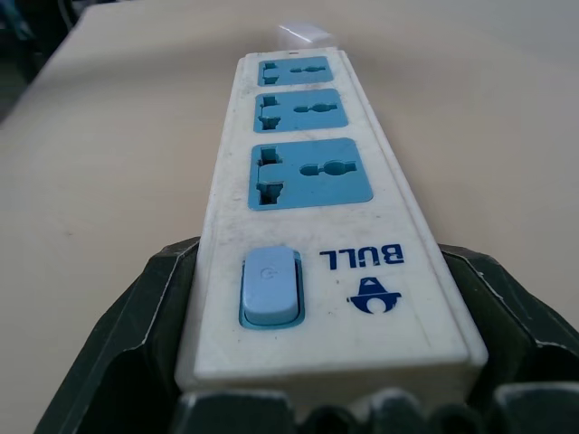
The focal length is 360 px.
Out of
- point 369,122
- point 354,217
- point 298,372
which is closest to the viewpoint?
point 298,372

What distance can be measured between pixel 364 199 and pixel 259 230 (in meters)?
0.028

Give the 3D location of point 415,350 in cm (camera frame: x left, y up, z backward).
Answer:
(-2.3, -2.3, -6.1)

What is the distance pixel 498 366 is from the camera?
0.062m

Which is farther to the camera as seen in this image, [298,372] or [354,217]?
[354,217]

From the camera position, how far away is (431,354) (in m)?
0.060

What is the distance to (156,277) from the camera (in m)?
0.071

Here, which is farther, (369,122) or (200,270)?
(369,122)

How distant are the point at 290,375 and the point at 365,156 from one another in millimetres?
69

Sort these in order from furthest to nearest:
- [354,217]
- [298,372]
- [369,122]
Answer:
[369,122], [354,217], [298,372]

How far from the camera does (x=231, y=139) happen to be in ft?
0.401

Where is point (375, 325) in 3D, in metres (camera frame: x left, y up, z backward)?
(-0.016, -0.020, -0.065)

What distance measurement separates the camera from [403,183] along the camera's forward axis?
0.095 m

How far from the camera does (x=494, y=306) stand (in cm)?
6.4

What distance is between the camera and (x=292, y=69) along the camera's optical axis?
0.163m

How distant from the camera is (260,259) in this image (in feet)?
0.243

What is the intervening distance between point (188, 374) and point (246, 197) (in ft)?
0.157

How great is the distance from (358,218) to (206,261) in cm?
3.6

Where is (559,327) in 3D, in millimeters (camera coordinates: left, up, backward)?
(-46, -18, -59)

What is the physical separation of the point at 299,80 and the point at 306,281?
0.108 meters

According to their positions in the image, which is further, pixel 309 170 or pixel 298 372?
pixel 309 170

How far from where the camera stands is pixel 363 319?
0.066 meters
